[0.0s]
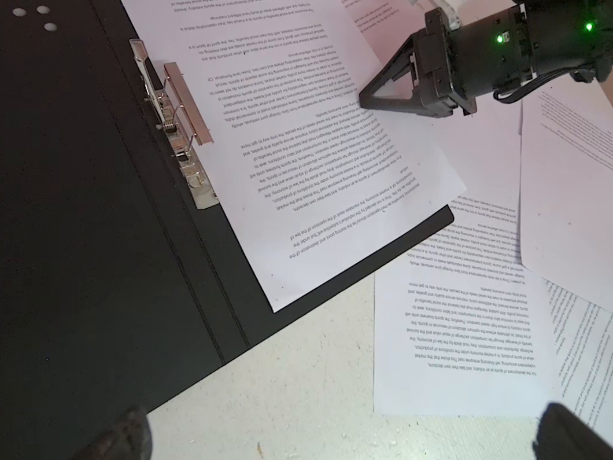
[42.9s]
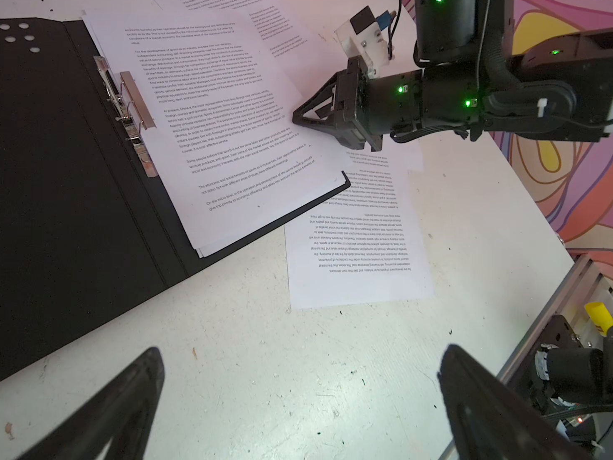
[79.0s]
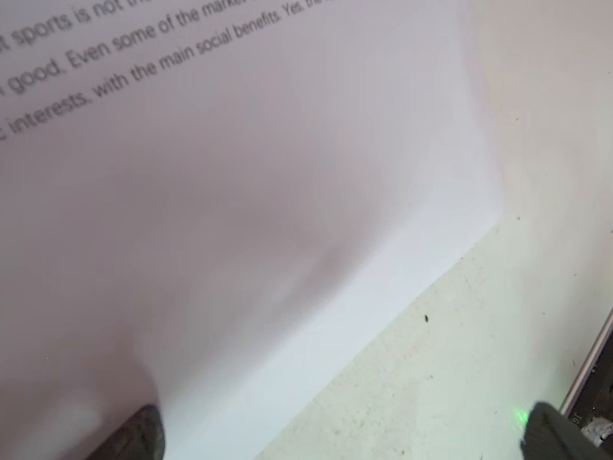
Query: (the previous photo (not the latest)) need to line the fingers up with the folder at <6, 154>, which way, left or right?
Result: left
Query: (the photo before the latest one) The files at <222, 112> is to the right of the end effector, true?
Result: no
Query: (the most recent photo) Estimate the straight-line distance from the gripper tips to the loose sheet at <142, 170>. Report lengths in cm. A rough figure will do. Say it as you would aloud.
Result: seven centimetres
